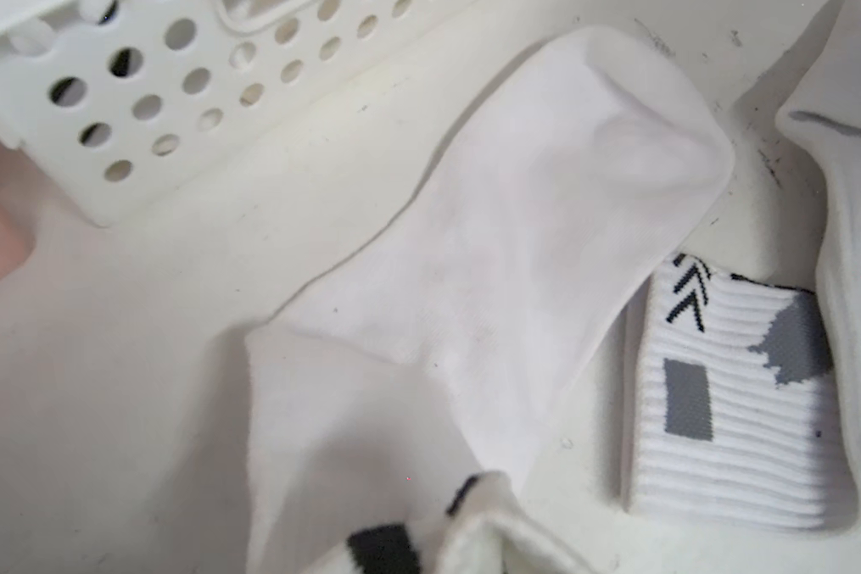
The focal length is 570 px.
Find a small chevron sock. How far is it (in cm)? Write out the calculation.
Pixel: (736, 456)
Edges: (739, 525), (743, 277)
Apparent size = √((743 − 739)² + (525 − 277)²) = 248 px
Actual size ≈ 7.1 cm
Distance from the camera = focal length × actual size / apparent size = 570 × 7.1 / 248 = 16.3 cm
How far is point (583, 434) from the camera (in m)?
0.171
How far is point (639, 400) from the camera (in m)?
0.161
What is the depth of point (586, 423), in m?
0.172
